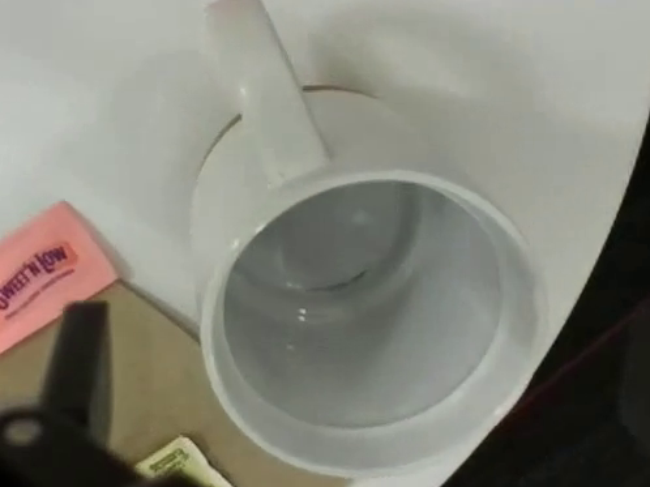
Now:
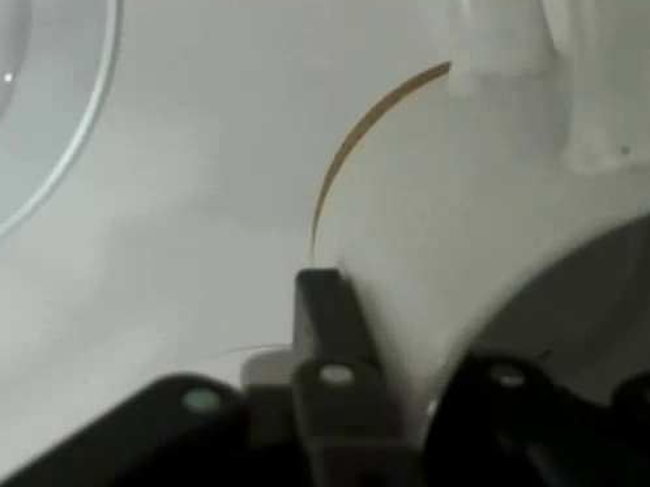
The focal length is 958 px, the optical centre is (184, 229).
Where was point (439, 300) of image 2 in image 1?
moved
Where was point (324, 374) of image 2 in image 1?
on the gripper
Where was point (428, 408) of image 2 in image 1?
on the gripper
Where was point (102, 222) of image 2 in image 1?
out of view
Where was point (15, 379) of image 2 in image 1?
out of view
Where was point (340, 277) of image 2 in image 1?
on the gripper
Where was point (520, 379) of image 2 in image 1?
on the gripper
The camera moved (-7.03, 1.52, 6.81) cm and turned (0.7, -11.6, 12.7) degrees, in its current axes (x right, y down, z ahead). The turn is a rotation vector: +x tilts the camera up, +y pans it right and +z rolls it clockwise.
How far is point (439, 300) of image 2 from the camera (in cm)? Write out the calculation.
In image 1: it moved, so can't triangulate
Depth by eye ≈ 13.2 cm
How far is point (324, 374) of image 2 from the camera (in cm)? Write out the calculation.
In image 1: it moves with the camera, so can't triangulate
Depth by eye ≈ 12.8 cm
